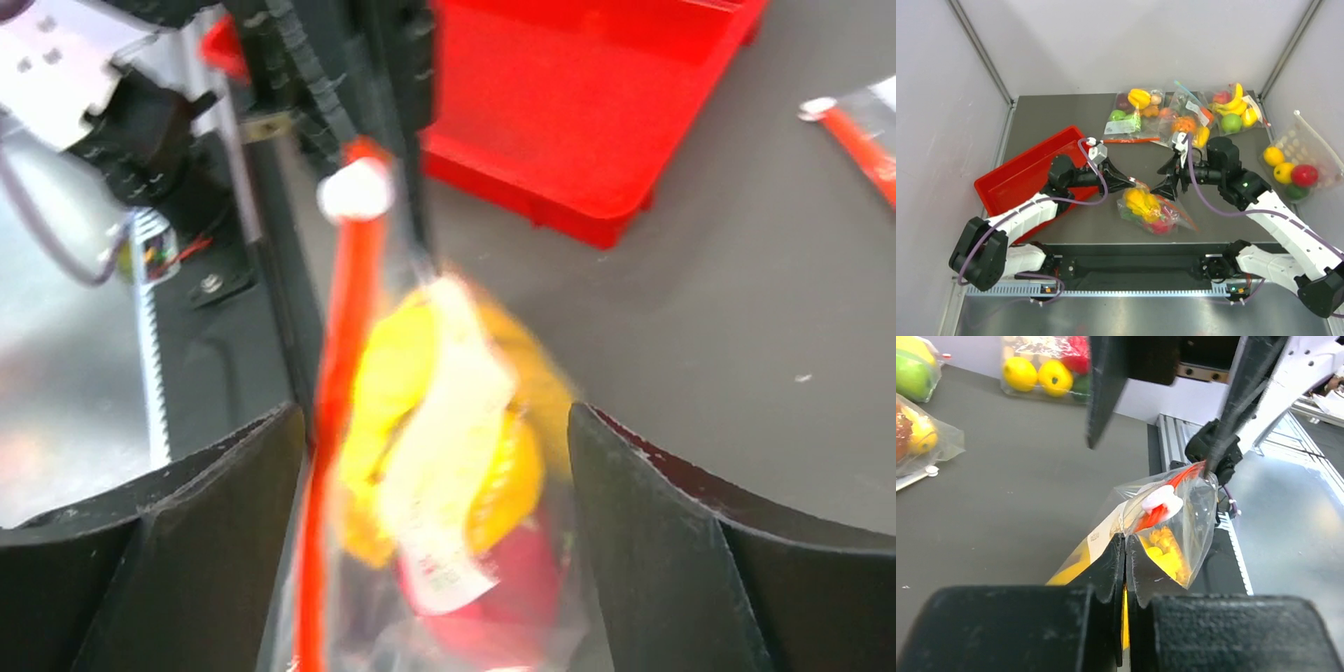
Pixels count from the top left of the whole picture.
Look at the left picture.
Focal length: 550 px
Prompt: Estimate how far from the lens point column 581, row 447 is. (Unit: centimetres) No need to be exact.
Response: Approximately 14 centimetres

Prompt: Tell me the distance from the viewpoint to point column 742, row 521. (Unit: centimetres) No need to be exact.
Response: Approximately 8 centimetres

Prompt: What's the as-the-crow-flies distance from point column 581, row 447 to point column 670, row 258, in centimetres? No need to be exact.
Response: Approximately 31 centimetres

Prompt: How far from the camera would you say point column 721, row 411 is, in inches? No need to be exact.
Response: Approximately 14 inches

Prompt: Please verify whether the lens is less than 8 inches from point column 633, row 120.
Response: No

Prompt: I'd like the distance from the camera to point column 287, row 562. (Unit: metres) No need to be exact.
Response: Approximately 0.39 metres

